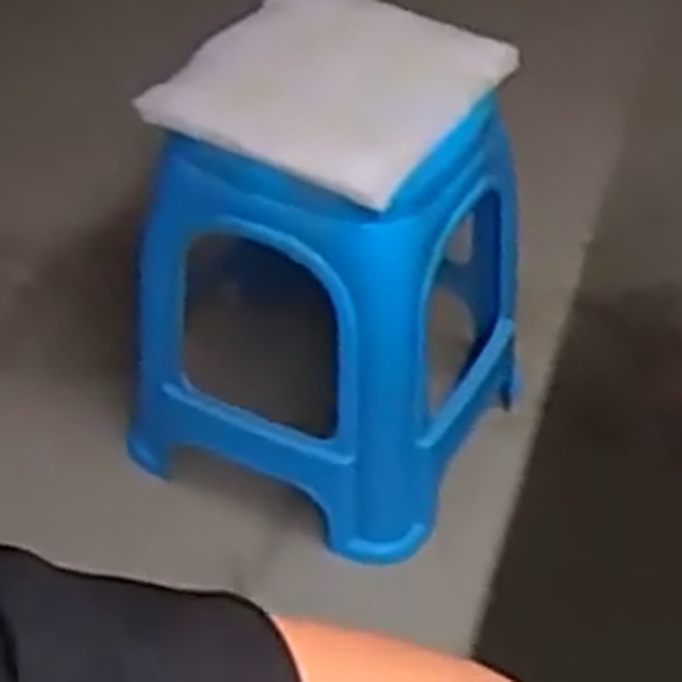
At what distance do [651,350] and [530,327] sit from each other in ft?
0.55

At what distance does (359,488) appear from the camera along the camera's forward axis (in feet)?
4.91

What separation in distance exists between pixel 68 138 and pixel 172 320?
0.66 m

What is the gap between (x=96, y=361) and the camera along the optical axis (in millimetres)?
1779

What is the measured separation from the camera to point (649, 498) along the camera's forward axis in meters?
1.64

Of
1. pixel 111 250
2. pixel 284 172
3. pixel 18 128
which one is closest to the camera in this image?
pixel 284 172

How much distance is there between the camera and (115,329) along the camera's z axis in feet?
5.89

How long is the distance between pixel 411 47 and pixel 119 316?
0.60m

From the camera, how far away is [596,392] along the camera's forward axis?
5.625ft

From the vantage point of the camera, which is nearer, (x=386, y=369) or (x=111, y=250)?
(x=386, y=369)

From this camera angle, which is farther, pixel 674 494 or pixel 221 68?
pixel 674 494

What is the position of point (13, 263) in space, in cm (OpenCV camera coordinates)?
(-45.4, -10.7, 197.5)

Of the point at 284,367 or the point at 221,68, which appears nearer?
the point at 221,68

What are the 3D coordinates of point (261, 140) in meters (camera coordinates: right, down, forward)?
(-0.074, -0.188, 1.319)

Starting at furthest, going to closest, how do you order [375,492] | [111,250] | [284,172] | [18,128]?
[18,128] > [111,250] > [375,492] > [284,172]

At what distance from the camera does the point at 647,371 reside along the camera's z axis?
67.20 inches

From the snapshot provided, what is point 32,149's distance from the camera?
207.0 centimetres

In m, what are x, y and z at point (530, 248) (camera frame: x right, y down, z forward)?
(0.258, -0.126, 1.873)

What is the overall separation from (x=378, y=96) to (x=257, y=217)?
16.4 cm

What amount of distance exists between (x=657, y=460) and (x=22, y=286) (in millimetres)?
902

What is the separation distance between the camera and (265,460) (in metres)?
1.54

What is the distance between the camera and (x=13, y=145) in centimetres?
208.4

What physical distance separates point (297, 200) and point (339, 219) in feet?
0.15
